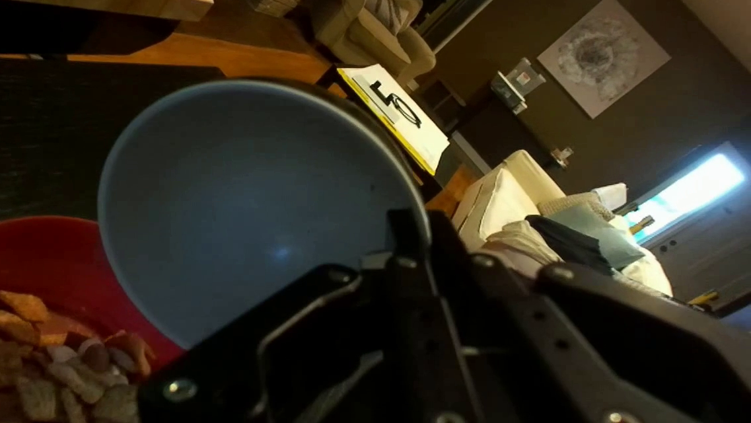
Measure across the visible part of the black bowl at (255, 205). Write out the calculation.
True size ≈ 11.0 cm
Edge pixels: (104, 250), (385, 141)
Size in the image = √((385 - 104)² + (250 - 141)²) = 301 px
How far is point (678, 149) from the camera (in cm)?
459.0
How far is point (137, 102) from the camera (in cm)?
37.9
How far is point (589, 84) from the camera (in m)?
4.74
